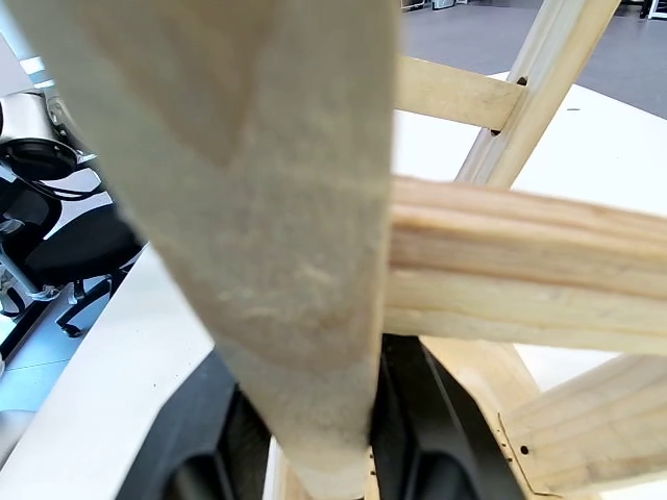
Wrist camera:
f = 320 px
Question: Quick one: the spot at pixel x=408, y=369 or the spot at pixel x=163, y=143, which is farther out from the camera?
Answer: the spot at pixel x=408, y=369

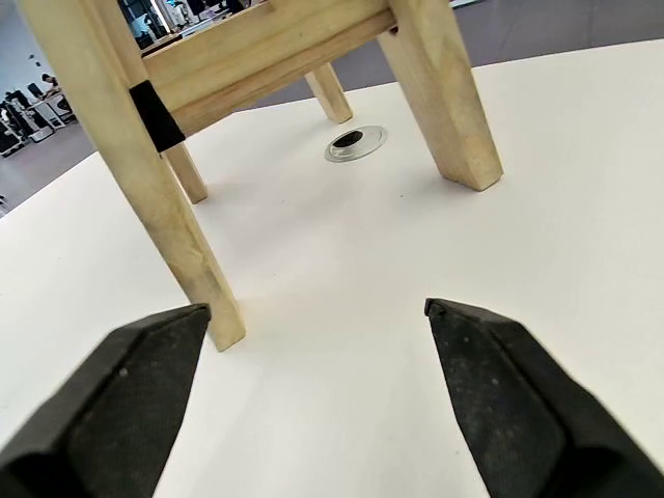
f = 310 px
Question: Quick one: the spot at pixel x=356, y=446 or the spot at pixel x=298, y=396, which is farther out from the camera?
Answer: the spot at pixel x=298, y=396

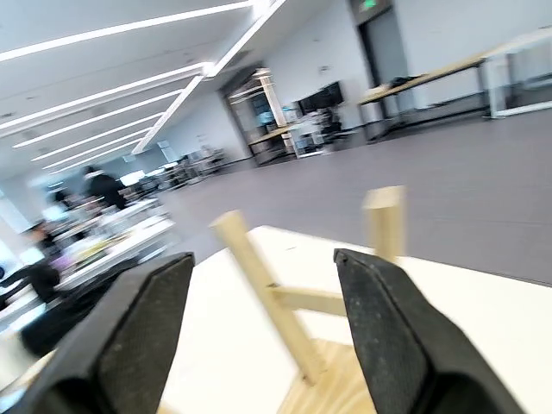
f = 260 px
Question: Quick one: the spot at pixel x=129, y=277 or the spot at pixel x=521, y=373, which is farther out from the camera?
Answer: the spot at pixel x=521, y=373

